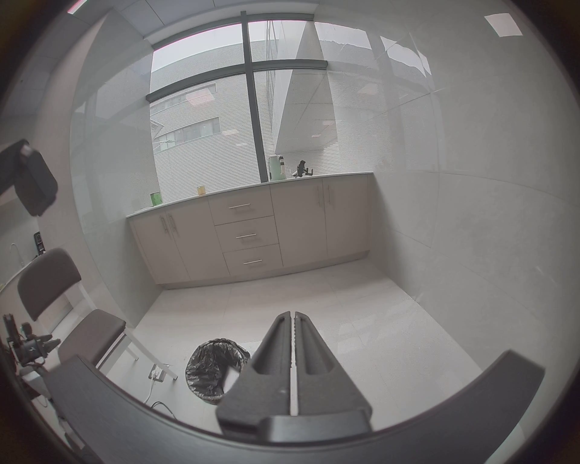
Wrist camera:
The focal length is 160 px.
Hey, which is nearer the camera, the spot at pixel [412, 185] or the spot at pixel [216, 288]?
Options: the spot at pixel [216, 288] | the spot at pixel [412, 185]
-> the spot at pixel [412, 185]
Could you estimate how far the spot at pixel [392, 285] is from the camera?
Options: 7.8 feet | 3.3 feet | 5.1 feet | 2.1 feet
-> 3.3 feet
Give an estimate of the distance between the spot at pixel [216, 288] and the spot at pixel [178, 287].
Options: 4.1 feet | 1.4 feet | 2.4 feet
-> 1.4 feet
